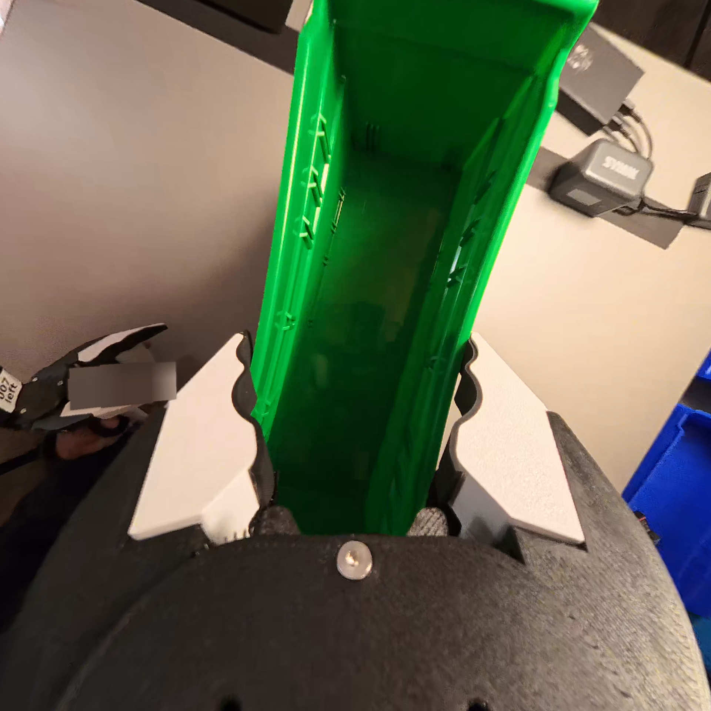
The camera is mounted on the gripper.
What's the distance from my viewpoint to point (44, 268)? 16.2 in
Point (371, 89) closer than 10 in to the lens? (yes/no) Yes
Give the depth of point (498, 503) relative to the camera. 2.5 in
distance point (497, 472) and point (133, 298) 19.6 in
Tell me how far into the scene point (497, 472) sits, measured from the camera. 2.8 in
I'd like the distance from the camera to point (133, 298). 16.4 in
